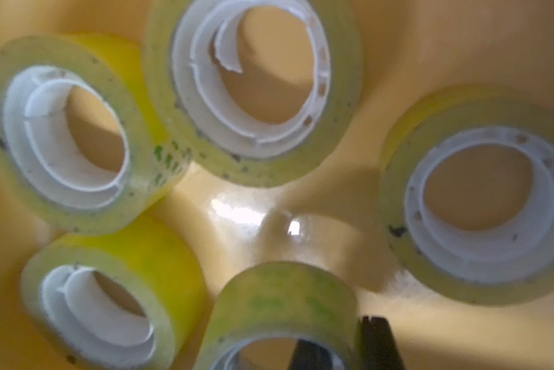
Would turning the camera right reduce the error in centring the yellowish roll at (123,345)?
no
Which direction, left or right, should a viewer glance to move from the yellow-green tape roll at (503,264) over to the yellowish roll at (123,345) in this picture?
left
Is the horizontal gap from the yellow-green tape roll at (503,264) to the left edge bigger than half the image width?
yes
